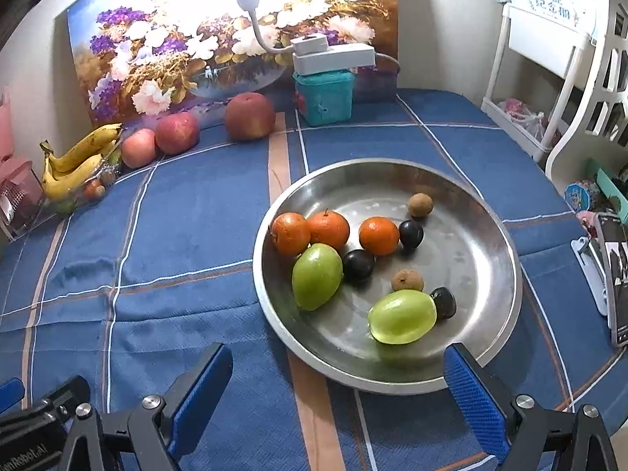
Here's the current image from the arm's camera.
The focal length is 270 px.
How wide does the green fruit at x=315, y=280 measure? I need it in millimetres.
48 mm
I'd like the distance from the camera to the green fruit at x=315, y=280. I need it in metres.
0.205 m
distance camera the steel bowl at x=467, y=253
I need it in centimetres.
24.9 cm
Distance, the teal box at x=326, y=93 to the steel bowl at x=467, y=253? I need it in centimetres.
29.2 cm
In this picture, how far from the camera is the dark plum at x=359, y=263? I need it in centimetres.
22.3 cm
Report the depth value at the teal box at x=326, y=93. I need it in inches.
12.9 in
